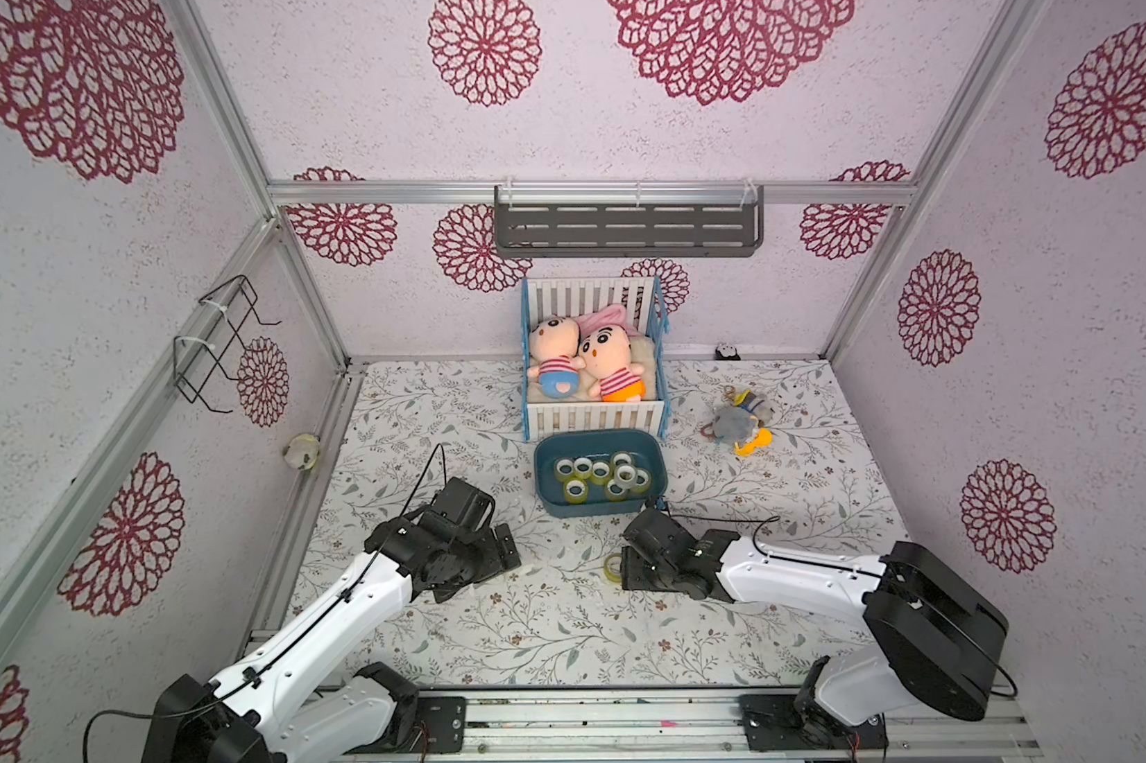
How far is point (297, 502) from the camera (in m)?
1.052
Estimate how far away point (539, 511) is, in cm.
98.4
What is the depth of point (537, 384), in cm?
107.1
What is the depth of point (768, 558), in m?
0.573
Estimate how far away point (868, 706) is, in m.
0.584
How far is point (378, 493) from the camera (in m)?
1.011
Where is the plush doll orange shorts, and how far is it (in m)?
(605, 355), 1.042 m
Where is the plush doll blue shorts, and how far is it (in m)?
(555, 346), 1.082 m
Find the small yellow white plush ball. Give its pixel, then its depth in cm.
(303, 450), 104.7 cm
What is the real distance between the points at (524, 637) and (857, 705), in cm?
47.1
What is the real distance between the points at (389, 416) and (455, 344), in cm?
24.2
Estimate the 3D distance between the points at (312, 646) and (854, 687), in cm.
57.3
